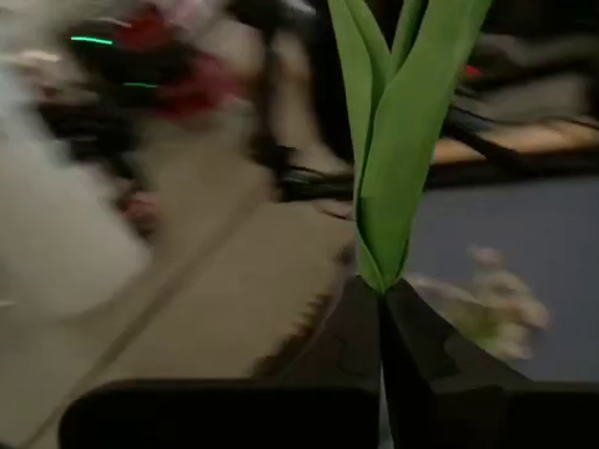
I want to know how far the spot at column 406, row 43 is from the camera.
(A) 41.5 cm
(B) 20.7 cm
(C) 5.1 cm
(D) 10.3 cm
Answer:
D
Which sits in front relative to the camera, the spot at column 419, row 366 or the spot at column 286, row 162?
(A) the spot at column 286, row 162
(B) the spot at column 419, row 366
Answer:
B
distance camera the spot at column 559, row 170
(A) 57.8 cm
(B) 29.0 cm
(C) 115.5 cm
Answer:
A
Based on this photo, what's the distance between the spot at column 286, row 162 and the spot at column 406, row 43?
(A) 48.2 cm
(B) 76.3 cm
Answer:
B
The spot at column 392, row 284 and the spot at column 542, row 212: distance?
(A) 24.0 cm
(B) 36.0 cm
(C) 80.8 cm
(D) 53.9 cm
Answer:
D
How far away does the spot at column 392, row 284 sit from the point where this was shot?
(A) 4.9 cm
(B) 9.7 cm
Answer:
B
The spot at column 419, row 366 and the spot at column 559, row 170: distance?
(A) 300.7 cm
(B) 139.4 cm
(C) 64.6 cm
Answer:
C
